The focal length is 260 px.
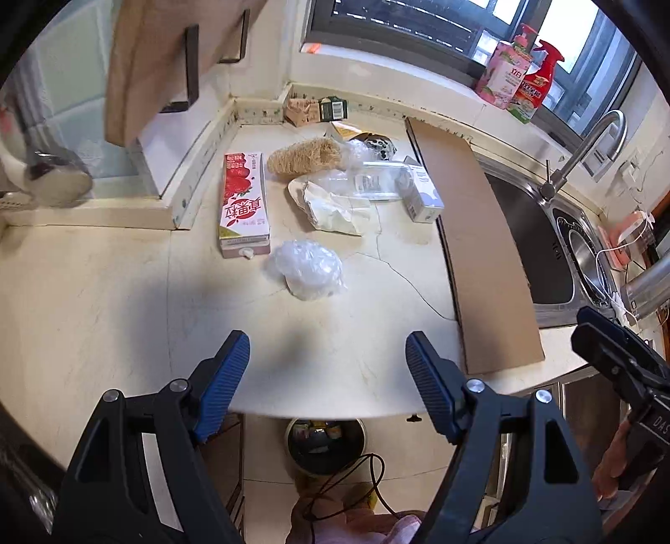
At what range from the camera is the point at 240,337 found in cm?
10.7

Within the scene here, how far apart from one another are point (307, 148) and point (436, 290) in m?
0.227

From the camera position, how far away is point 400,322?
0.868 ft

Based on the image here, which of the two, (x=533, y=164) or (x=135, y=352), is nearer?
(x=135, y=352)

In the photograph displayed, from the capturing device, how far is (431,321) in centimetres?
27.1

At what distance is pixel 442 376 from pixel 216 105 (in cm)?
45.4

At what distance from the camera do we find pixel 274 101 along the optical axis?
1.290 ft

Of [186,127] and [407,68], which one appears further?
[407,68]

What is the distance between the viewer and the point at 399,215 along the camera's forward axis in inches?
13.47

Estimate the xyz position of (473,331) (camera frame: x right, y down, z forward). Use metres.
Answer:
(0.171, 0.080, 0.268)

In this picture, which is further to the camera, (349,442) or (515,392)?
(349,442)

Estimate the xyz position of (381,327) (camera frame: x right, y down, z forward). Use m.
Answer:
(0.054, 0.065, 0.259)

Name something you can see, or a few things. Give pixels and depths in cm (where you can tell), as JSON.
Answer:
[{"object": "milk carton", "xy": [243, 205], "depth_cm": 25.9}, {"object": "counter", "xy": [105, 293]}, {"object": "bin", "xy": [325, 445], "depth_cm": 76.8}]

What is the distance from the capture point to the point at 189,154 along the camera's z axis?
28.6cm

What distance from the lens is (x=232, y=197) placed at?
10.34 inches

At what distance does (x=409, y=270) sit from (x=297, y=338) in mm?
153

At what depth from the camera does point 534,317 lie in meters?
0.298

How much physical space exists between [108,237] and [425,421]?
119.2 cm
